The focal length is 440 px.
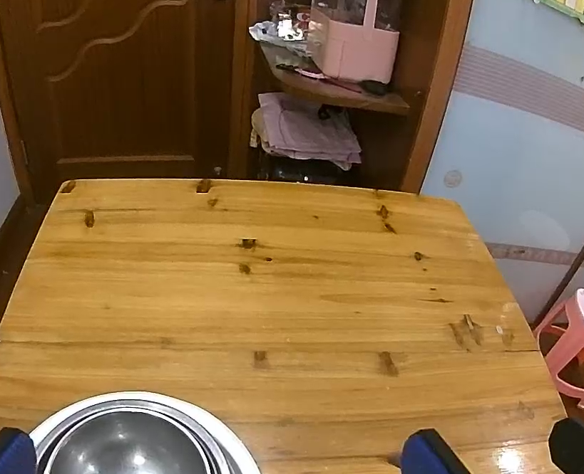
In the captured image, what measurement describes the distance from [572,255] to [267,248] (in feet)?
4.130

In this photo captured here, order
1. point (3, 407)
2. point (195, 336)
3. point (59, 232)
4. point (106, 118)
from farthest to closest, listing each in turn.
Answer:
point (106, 118), point (59, 232), point (195, 336), point (3, 407)

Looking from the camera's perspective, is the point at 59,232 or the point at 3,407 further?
the point at 59,232

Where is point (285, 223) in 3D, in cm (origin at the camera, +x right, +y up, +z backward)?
(-0.9, 1.8, -61.5)

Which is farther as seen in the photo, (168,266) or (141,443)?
(168,266)

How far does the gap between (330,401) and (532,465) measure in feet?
0.792

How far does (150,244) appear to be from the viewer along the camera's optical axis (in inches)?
21.28

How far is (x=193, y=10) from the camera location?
128.1 centimetres

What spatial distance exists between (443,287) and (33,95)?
1.490 metres

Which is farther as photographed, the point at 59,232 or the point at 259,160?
the point at 259,160

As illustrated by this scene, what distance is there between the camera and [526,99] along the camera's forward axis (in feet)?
3.036

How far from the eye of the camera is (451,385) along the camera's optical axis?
0.441m

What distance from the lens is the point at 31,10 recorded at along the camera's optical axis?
115.1 centimetres

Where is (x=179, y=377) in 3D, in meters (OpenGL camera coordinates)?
(-0.107, -0.135, -0.397)

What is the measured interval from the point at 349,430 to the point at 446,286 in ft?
0.871

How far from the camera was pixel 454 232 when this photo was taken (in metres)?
0.673

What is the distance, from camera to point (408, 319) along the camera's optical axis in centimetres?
50.7

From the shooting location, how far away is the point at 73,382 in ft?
1.212

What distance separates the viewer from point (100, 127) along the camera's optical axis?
1.487 m

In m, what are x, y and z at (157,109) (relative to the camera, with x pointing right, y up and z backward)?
(-0.464, 0.474, -1.489)

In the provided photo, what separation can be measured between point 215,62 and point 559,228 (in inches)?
48.80

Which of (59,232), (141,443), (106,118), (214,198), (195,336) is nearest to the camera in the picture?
(141,443)

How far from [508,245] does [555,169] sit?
28.8 centimetres
